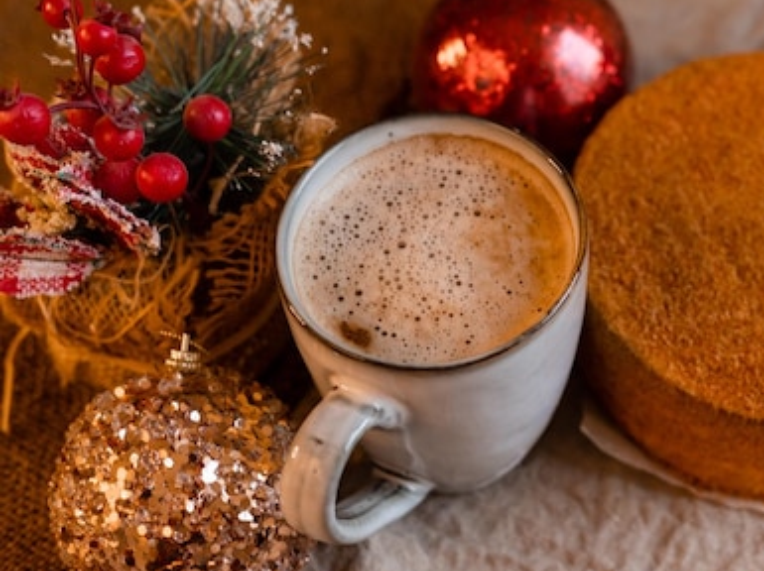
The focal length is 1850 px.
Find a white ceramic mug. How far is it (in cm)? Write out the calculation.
Position in the image: (415, 393)
Endpoints: (368, 536), (471, 119)
Apparent span = √((471 − 368)² + (536 − 119)²) = 430 px
True span ≈ 12.0 cm
Depth = focal length × true span / apparent span = 1850 × 12.0 / 430 = 51.6 cm
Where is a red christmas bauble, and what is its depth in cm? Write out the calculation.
Position in the image: (524, 52)
Endpoints: (421, 36), (628, 72)
Apparent span = √((628 − 421)² + (72 − 36)²) = 210 px
True span ≈ 6.9 cm
Depth = focal length × true span / apparent span = 1850 × 6.9 / 210 = 60.8 cm
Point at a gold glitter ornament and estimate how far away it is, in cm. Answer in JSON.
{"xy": [177, 498], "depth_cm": 52.0}
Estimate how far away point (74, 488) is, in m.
0.529
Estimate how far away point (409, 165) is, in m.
0.543
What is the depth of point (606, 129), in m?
0.603
